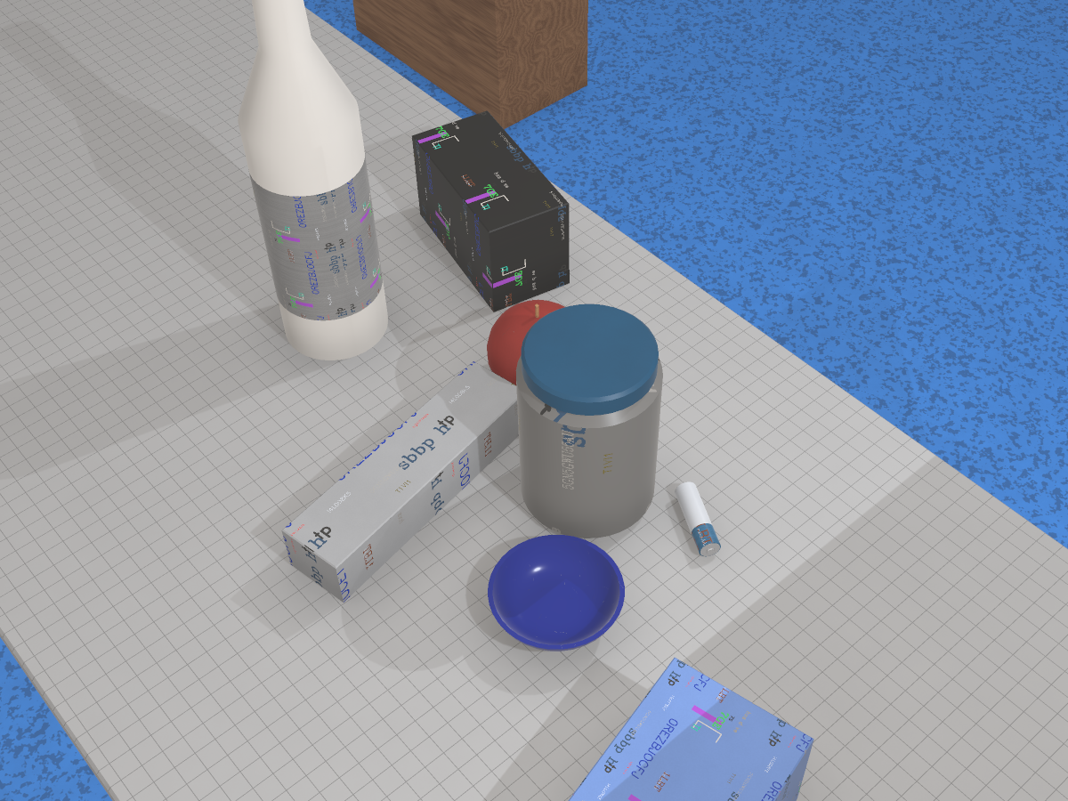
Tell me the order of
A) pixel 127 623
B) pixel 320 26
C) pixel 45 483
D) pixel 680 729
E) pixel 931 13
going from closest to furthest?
pixel 680 729, pixel 127 623, pixel 45 483, pixel 320 26, pixel 931 13

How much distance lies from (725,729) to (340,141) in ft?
1.39

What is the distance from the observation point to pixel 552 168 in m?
2.52

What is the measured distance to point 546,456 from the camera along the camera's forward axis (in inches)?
31.05

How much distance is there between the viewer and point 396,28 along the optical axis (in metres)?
2.71

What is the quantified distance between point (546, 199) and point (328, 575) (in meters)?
0.32

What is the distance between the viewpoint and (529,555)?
816 millimetres

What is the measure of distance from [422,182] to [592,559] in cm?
35.9

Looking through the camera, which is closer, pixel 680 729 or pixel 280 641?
pixel 680 729

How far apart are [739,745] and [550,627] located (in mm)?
161

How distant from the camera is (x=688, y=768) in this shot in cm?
66.1

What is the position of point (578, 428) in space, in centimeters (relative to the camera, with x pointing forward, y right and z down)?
(75.8, 2.5, 1.6)

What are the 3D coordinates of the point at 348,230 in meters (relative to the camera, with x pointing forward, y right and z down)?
(0.875, -0.122, -0.112)

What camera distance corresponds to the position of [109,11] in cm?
127.2

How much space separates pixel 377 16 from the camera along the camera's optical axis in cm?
274.2

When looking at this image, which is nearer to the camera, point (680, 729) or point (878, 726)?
point (680, 729)

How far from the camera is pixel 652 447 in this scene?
80.5cm
